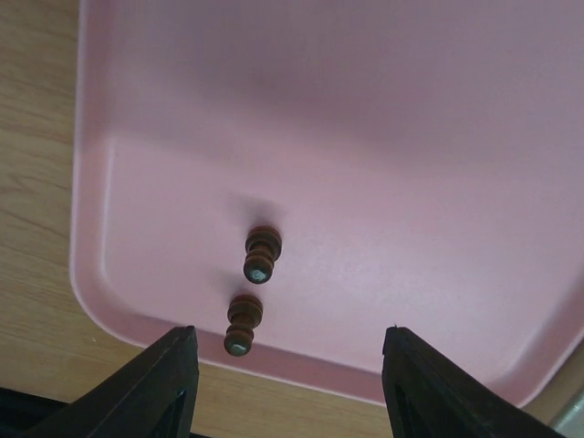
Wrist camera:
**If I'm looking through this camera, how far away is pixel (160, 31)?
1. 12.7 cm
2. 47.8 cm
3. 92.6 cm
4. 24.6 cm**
1

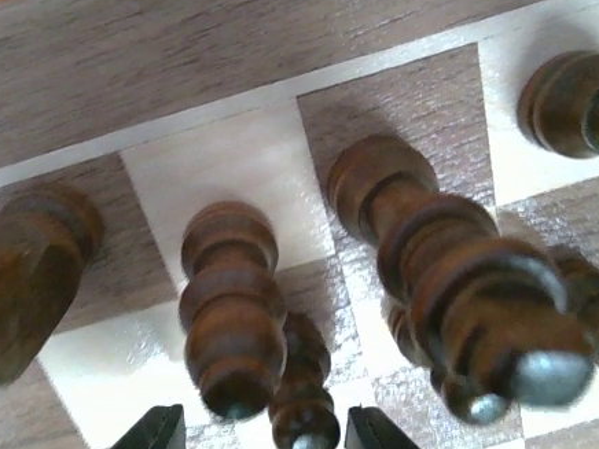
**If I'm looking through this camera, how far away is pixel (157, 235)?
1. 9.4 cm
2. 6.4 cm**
1

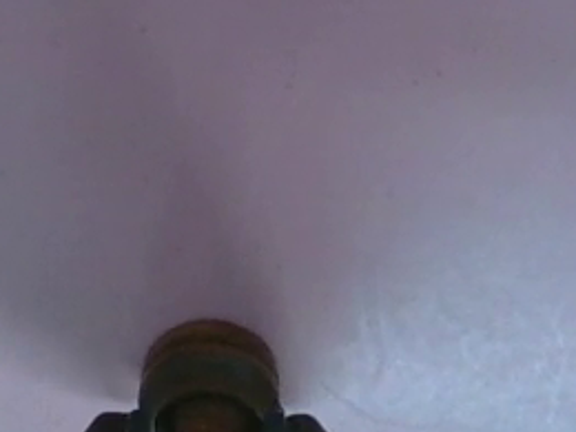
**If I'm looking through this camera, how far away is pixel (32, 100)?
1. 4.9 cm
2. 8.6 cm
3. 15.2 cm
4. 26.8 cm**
2

